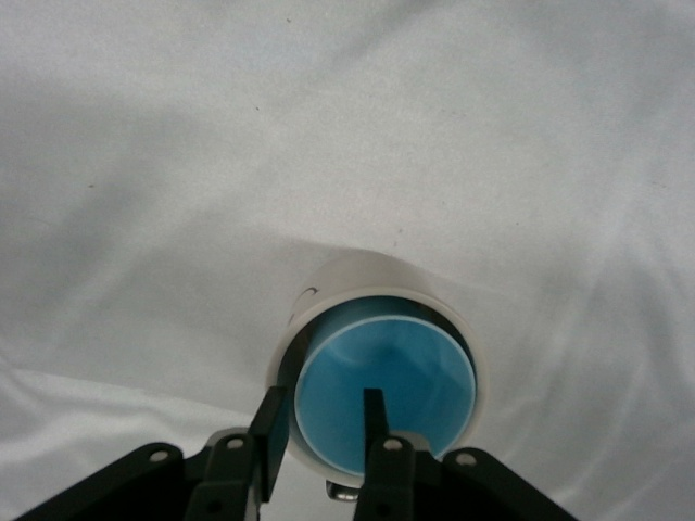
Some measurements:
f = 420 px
Q1. Please estimate how far the blue cup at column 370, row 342 lies ahead of the gripper tips along its pointing axis. Report lengths in cm.
A1. 7.7

Q2. Please estimate how far the cloth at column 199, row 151 lies ahead of the gripper tips along its pointing axis. Report lengths in cm.
A2. 7.7

Q3. Say whether I should move up or down, in my camera's view, to point at the cloth.
A3. up

Q4. Determine the left-right offset of the blue cup from the fingertips. Report lengths in cm. Positive means left.
A4. -2.1

Q5. For alignment with the cloth, what lateral step should the arm take (cm)? Positive means left.
A5. 7.3

